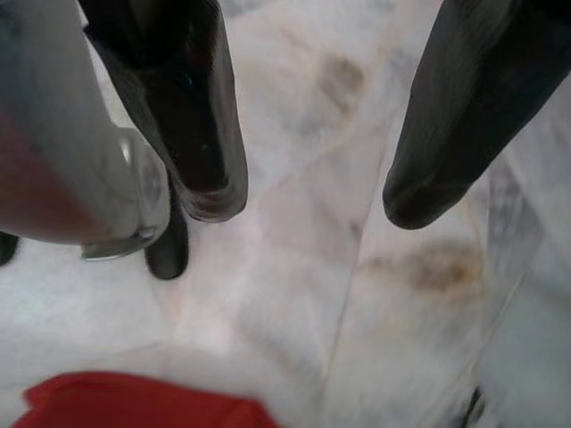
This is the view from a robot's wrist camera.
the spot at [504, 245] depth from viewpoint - 650 millimeters
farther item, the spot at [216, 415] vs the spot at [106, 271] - the spot at [106, 271]
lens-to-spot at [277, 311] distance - 587 millimeters
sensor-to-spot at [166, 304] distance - 568 millimeters
